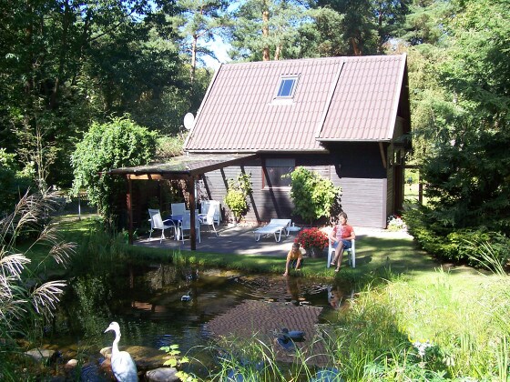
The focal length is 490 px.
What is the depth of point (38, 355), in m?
6.184
